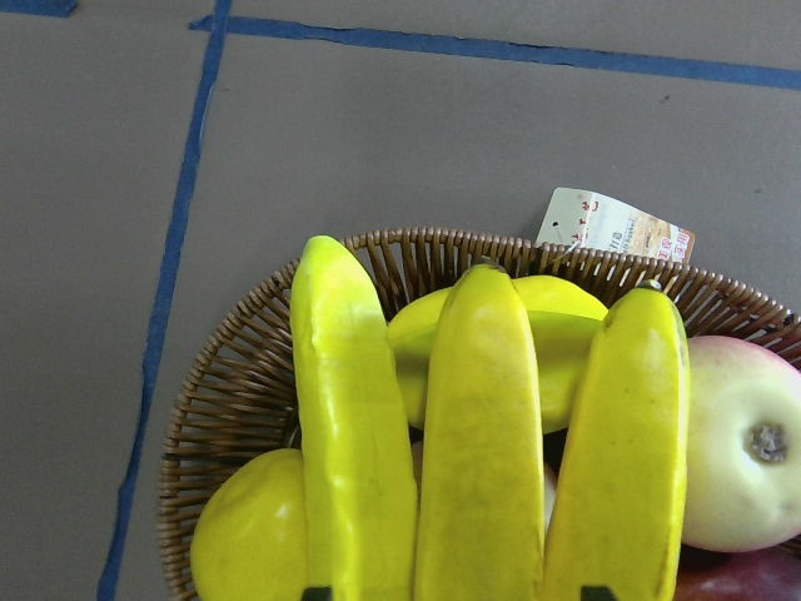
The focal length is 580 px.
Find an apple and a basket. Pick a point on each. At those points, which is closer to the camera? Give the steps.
Apple: at (744, 425), depth ≈ 19.9 cm
Basket: at (234, 412), depth ≈ 27.4 cm
Comparison: 19.9 < 27.4
Closer: apple
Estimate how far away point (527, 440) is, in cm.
18.0
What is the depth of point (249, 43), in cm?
32.2
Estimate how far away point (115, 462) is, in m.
0.304
